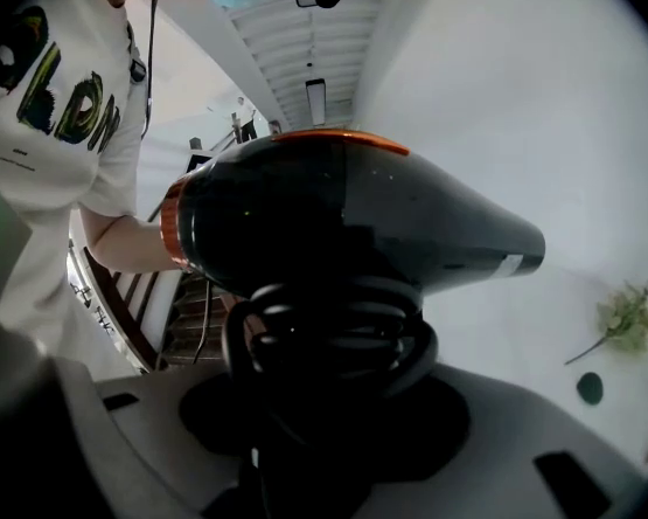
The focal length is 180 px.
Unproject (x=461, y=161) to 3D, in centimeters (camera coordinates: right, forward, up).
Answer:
(71.4, 70.8, 51.8)

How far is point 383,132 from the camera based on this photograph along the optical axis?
1.630 metres

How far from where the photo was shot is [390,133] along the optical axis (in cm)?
147.8

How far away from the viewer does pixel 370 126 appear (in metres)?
1.960

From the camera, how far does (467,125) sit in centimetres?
57.5

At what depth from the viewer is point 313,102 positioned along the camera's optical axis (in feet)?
5.736

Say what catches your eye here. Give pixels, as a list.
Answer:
- hair dryer [348, 219]

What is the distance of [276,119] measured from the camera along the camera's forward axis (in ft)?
7.041

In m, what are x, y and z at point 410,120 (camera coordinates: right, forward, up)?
(0.643, 1.059, 1.062)

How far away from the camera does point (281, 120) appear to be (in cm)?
223.1

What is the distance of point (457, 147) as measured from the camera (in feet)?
2.317
